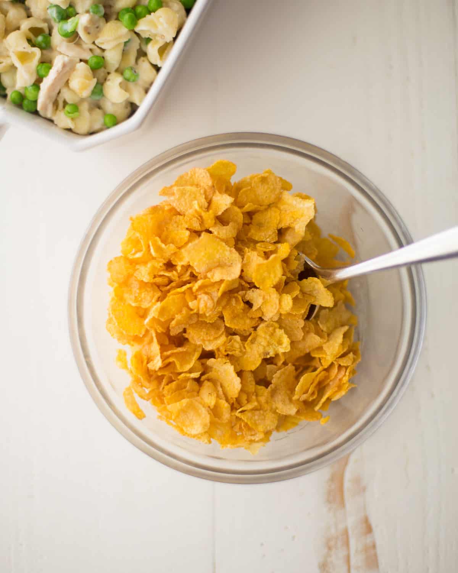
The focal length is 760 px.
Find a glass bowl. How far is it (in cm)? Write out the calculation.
Location: (372, 299)
Edges: (68, 319), (423, 299)
Size in the image = √((423 − 68)² + (319 − 299)²) = 356 px
Real size ≈ 18.2 cm
Depth = focal length × real size ÷ size in the image = 760 × 18.2 ÷ 356 = 38.9 cm
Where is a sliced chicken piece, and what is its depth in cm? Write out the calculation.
Location: (54, 83)
Edges: (40, 113), (67, 56)
Size in the image = √((67 − 40)² + (113 − 56)²) = 63 px
Real size ≈ 3.1 cm
Depth = focal length × real size ÷ size in the image = 760 × 3.1 ÷ 63 = 37.4 cm
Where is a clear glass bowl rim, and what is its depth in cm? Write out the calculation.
Location: (231, 143)
Edges: (84, 381), (405, 226)
Size in the image = √((405 − 84)² + (381 − 226)²) = 356 px
Real size ≈ 18.1 cm
Depth = focal length × real size ÷ size in the image = 760 × 18.1 ÷ 356 = 38.6 cm
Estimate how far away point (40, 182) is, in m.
0.419
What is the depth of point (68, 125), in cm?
38.7
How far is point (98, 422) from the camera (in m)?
0.418
